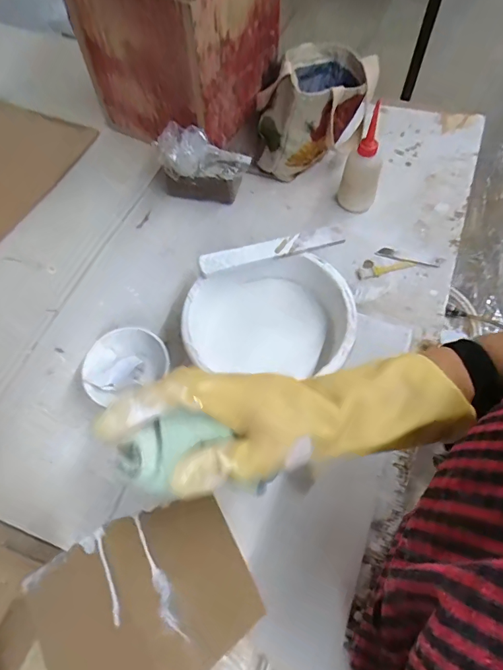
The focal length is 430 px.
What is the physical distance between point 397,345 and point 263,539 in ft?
1.053

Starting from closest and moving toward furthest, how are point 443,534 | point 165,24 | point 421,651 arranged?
point 421,651
point 443,534
point 165,24

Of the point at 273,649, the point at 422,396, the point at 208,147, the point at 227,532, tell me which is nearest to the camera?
the point at 422,396

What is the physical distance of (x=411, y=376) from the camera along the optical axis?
0.327m

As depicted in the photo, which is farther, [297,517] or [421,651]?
[297,517]

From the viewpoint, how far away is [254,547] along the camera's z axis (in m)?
0.510

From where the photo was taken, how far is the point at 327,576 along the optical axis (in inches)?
19.82

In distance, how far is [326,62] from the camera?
740mm

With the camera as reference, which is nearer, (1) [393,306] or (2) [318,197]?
(1) [393,306]

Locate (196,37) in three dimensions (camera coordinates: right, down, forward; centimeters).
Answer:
(-7.7, -41.7, 60.2)

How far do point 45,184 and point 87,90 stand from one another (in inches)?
21.86

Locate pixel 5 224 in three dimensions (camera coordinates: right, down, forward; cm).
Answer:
(-76.7, -34.5, 133.9)

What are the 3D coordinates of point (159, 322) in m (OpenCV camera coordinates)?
(-0.141, -0.019, 0.655)

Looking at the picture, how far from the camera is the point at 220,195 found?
730 mm

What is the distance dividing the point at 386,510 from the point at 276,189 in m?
0.546

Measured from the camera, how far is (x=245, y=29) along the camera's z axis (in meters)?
0.690

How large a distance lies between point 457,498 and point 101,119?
911 mm

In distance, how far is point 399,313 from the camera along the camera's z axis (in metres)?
0.642

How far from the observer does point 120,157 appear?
788 millimetres

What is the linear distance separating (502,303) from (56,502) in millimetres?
1378

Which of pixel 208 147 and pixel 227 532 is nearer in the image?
pixel 227 532

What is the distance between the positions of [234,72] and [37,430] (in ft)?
2.104

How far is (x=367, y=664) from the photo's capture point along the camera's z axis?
0.370 meters
